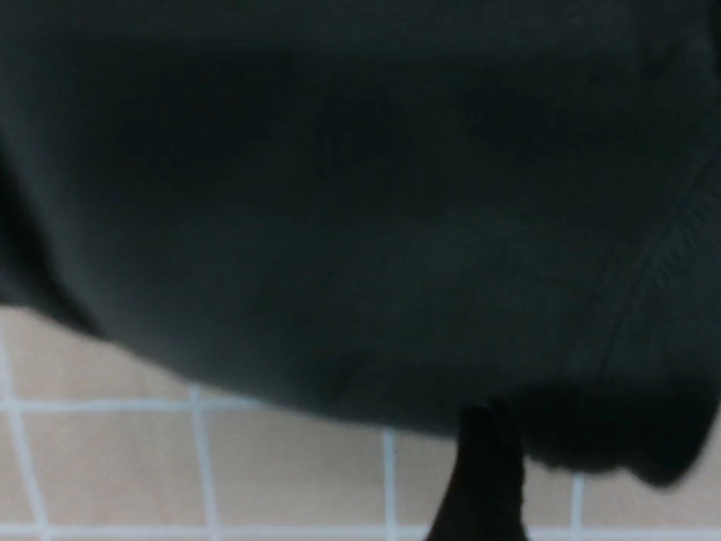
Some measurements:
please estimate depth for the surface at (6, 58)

13.5 cm

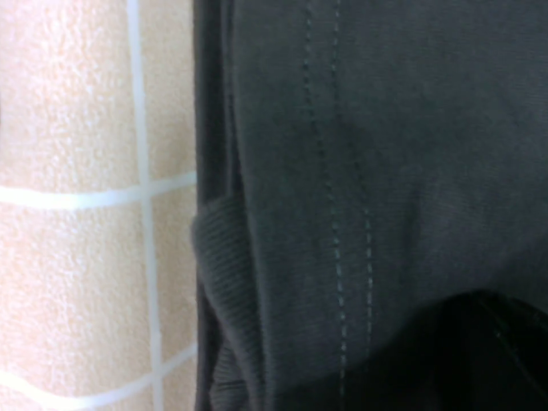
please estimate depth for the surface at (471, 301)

9.8 cm

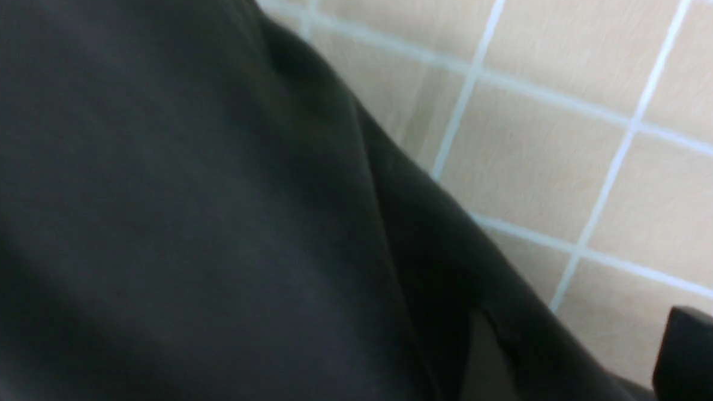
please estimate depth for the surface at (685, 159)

14.4 cm

